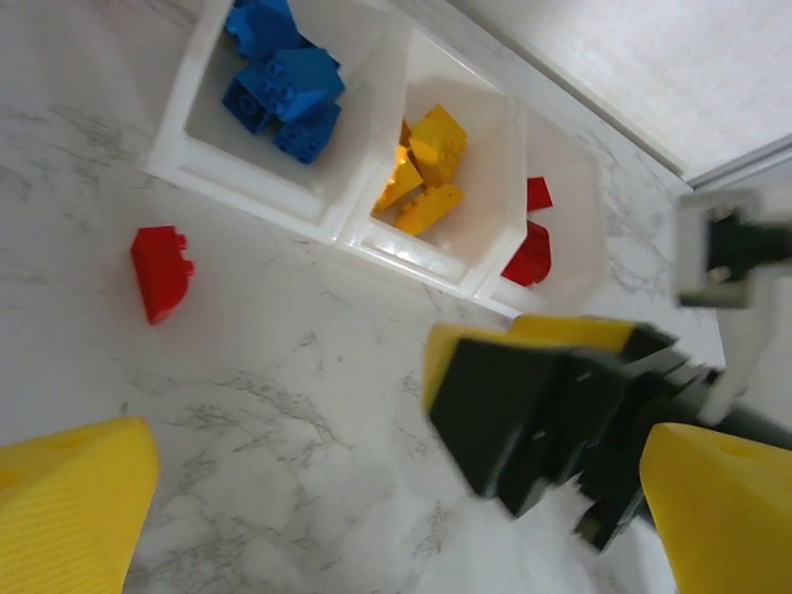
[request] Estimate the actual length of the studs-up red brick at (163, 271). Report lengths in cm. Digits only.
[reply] 4.5
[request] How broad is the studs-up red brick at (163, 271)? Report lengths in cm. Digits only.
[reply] 3.2
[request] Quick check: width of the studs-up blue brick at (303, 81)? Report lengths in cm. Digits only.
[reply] 4.7
